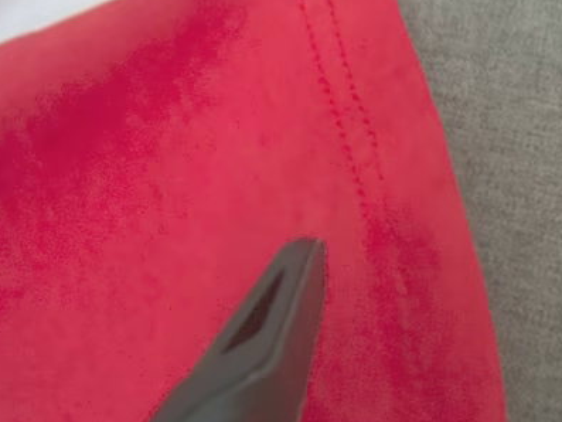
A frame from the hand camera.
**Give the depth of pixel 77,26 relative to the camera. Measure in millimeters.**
157 mm

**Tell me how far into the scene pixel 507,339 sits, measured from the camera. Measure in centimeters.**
11.8 cm

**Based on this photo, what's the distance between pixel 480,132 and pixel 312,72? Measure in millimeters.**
36 mm

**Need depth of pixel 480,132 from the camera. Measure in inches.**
5.1 in

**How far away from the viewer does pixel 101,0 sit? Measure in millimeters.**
159 mm

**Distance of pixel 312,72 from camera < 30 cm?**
yes

